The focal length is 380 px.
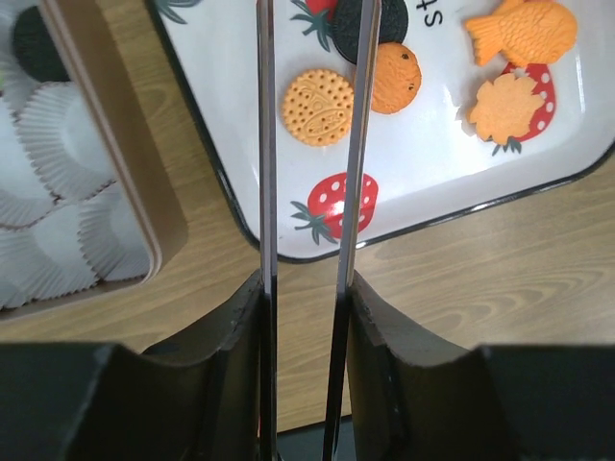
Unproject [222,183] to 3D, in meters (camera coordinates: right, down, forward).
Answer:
(-0.059, -0.033, 0.252)

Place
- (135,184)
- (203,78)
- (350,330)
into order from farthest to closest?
1. (203,78)
2. (135,184)
3. (350,330)

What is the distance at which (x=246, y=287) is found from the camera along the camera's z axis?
0.398ft

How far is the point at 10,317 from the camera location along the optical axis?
0.26 m

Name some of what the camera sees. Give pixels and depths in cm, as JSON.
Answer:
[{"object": "brown box", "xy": [120, 145], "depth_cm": 21.3}]

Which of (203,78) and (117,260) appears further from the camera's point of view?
(117,260)

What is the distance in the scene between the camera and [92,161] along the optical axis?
261 millimetres

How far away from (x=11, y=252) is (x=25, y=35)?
0.468 feet

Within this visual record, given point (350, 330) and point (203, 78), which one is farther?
point (203, 78)

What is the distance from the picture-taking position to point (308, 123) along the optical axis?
0.791ft

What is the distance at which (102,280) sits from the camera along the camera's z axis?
0.27 meters

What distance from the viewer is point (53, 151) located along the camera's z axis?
23.6cm

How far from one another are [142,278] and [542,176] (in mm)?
273

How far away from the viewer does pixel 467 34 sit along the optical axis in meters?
0.23

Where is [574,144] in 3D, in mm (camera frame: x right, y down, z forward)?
(177, -60, 250)

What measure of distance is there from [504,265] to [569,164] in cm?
8.4

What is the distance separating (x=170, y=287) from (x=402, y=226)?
18.4cm

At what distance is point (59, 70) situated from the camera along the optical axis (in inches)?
8.74
